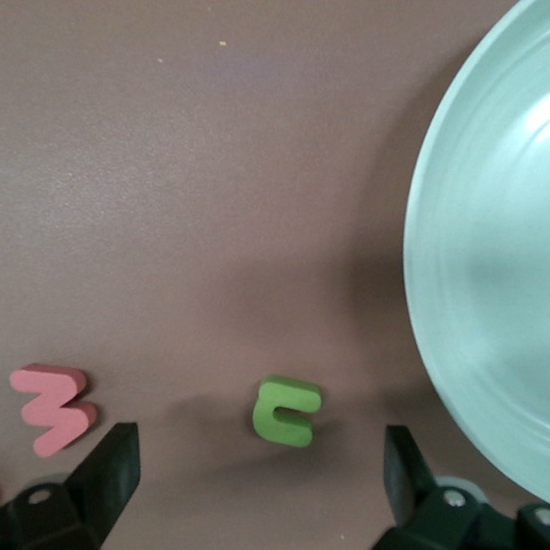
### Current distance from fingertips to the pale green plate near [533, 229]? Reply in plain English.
That's about 4.9 inches.

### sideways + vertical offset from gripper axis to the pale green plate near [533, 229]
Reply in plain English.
It's 3.9 inches to the right and 3.0 inches up.

